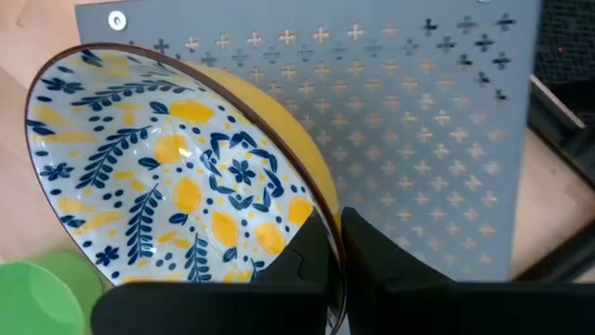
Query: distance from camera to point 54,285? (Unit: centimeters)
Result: approx. 35.5 cm
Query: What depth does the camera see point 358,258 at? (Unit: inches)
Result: approx. 2.9 in
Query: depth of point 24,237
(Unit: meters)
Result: approx. 0.356 m
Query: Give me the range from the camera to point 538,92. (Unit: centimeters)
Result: approx. 23.7 cm
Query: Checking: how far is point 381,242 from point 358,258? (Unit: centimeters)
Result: approx. 0.9 cm
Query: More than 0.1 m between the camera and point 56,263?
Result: yep
